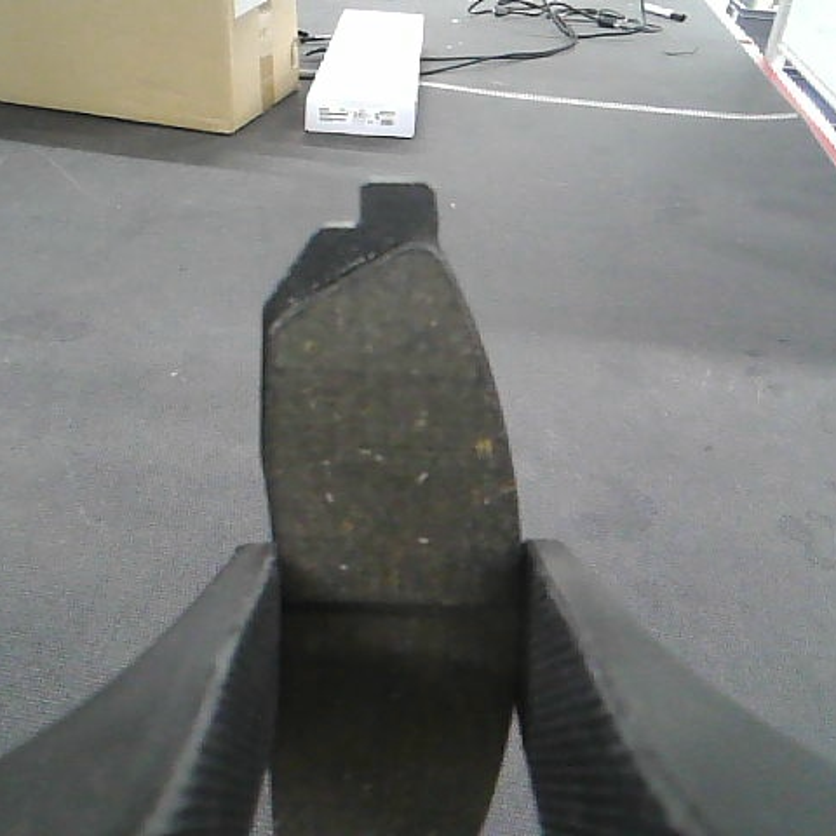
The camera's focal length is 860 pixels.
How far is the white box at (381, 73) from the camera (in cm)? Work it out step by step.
Physical size ≈ 13.6 cm
Endpoints: (318, 69), (419, 76)
Apparent size = √((419 − 318)² + (76 − 69)²) = 101 px
Depth = focal length × physical size / apparent size = 860 × 13.6 / 101 = 115.8 cm
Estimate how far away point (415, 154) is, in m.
1.041
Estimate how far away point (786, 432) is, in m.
0.589
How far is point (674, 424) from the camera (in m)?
0.590
